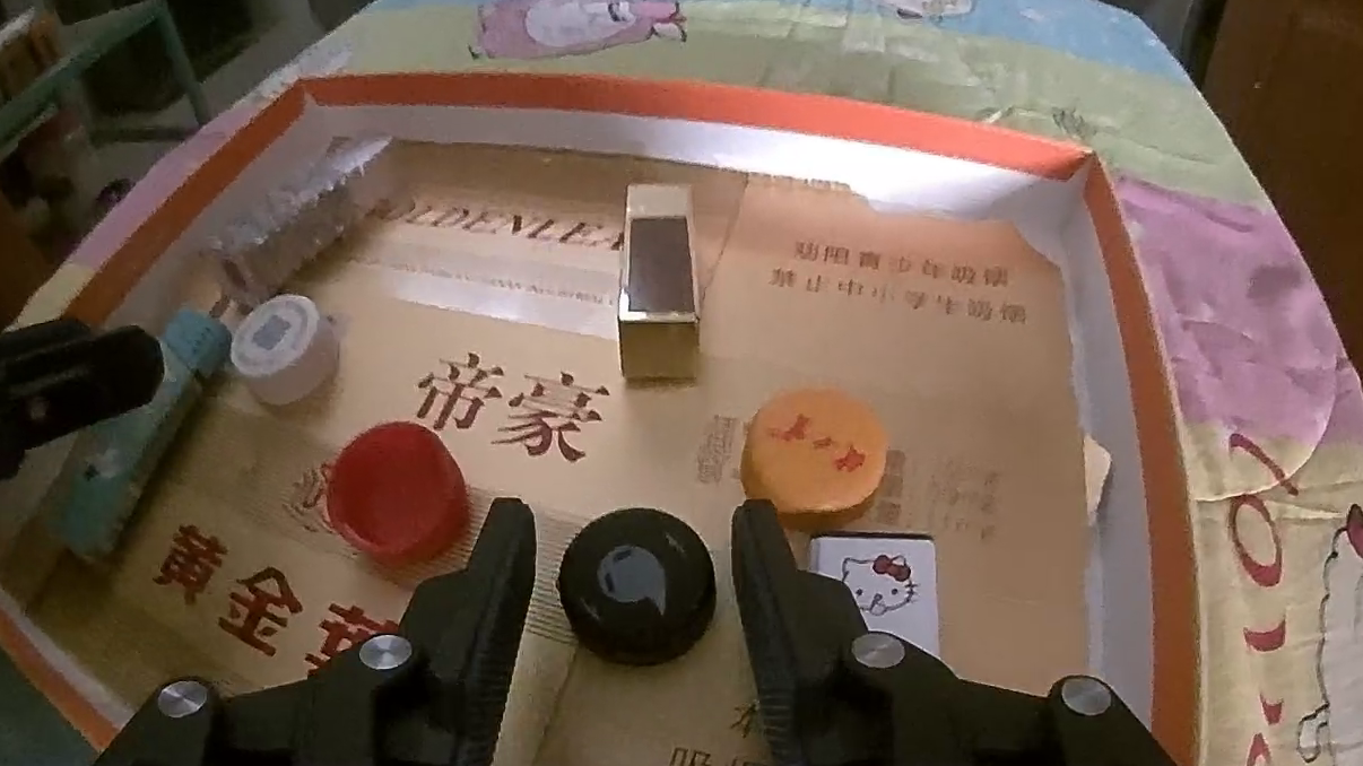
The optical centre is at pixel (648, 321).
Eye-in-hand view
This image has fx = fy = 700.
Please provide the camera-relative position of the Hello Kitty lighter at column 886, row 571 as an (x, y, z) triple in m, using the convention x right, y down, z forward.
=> 0.046, 0.043, 0.118
